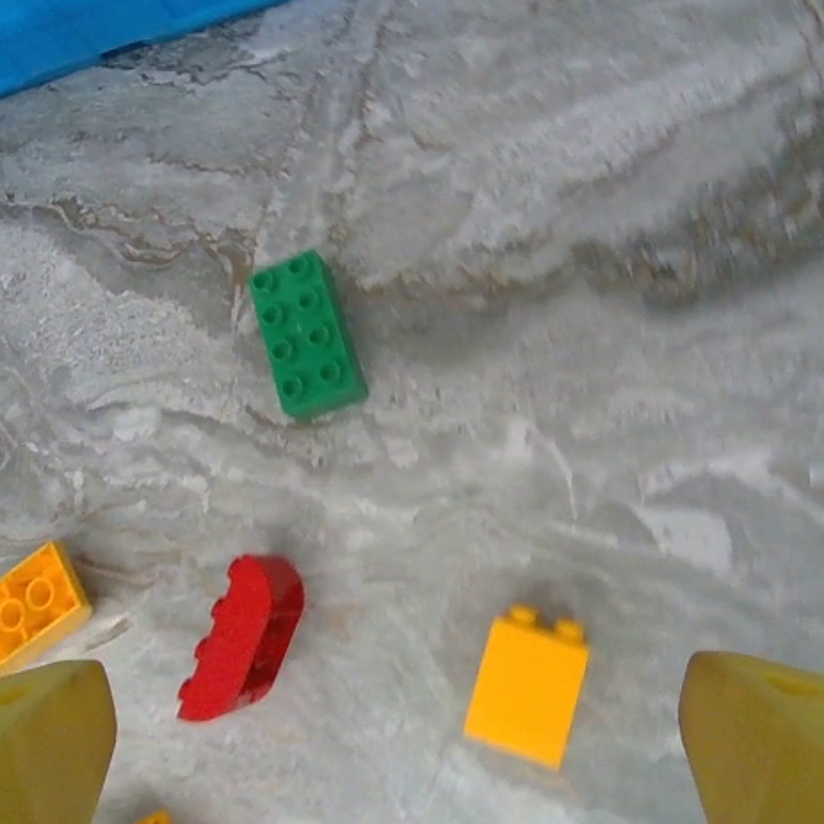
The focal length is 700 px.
Input: How wide is the orange brick at pixel column 527, row 689 from the gripper's point of view in m? No need to be exact.
Output: 0.03 m
Input: Let me know the length of the green brick at pixel column 306, row 333. In m, please. No need to be exact.
Output: 0.07 m
Input: What's the green brick at pixel column 306, row 333's width in m? No need to be exact.
Output: 0.03 m
Input: Figure out whether the orange brick at pixel column 527, row 689 or the green brick at pixel column 306, row 333 is nearer the camera.
Output: The orange brick
Input: Report the longest visible dimension of the curved red brick at pixel column 242, row 636. In m, please. No need to be exact.
Output: 0.06 m
Input: For this image, determine the depth of the curved red brick at pixel column 242, row 636. In m, please. No need to be exact.
Output: 0.25 m
